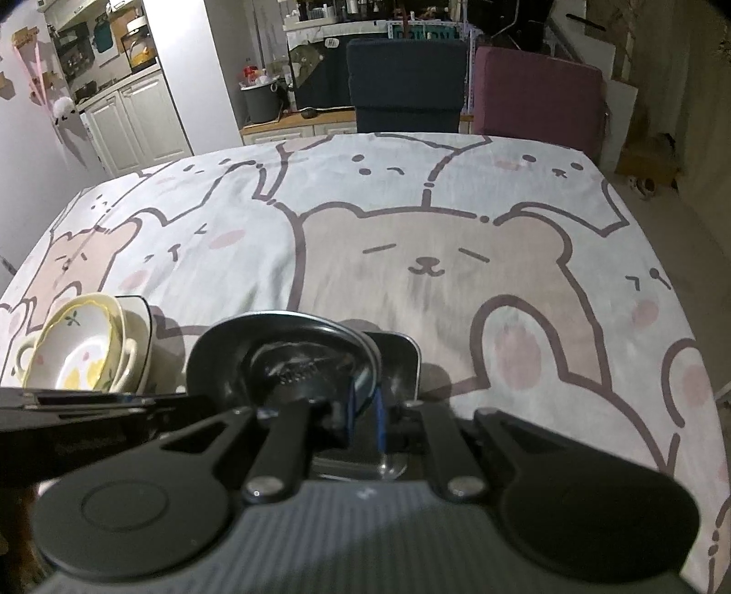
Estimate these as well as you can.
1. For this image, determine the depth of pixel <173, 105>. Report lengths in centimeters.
Approximately 176.1 cm
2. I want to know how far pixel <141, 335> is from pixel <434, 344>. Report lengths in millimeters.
Approximately 273 mm
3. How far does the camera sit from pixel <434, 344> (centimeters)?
Approximately 28.4 cm
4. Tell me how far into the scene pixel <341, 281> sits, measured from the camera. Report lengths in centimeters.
Approximately 33.9 cm
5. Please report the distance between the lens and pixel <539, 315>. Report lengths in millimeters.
Approximately 290 mm
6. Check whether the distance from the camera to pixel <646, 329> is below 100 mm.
No
